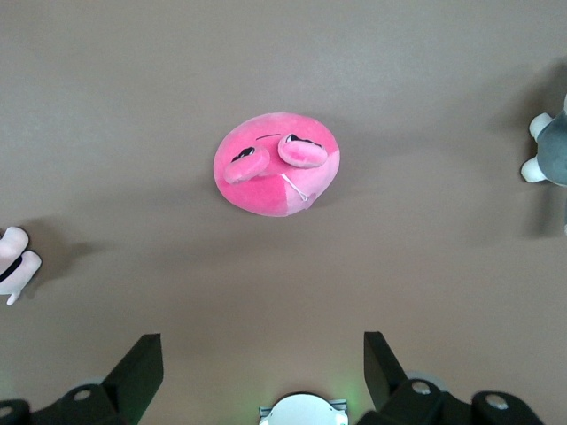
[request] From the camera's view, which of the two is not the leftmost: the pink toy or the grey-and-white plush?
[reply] The grey-and-white plush.
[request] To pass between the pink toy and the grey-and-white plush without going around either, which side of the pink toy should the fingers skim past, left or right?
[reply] Right.
